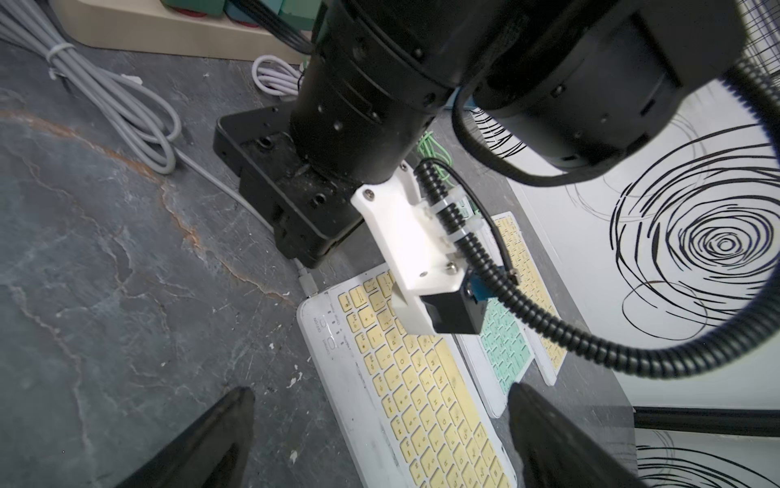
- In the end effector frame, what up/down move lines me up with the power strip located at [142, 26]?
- Up 12.8 cm
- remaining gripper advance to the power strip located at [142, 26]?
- 15.9 cm
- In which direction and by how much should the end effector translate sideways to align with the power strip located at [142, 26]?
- Left 16.2 cm
